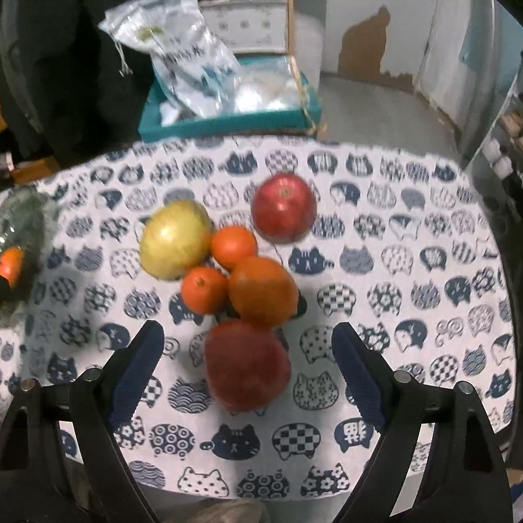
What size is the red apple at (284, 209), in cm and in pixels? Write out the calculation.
True size ≈ 6.8 cm
Endpoints: (284, 173), (284, 243)
Apparent size = 243 − 173 = 70 px
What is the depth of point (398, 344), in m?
0.204
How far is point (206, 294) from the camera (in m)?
0.208
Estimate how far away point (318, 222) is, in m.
0.273
